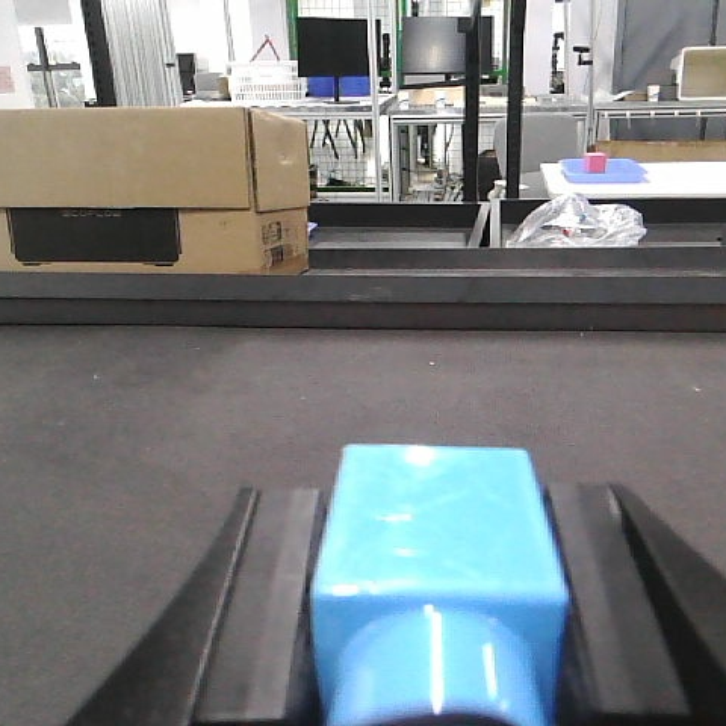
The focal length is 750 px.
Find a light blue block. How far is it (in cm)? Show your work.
Position in the image: (437, 561)
Edges: (312, 585), (569, 585)
Size in the image = 569 - 312 = 257 px
True size ≈ 2.9 cm
Depth = focal length · true size / size in the image = 750 · 2.9 / 257 = 8.5 cm
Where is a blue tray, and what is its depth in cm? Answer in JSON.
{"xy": [604, 170], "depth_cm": 218.5}
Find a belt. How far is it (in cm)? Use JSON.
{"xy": [129, 439], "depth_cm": 74.2}
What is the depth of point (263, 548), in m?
0.095
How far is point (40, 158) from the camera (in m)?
0.982
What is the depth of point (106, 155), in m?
0.973
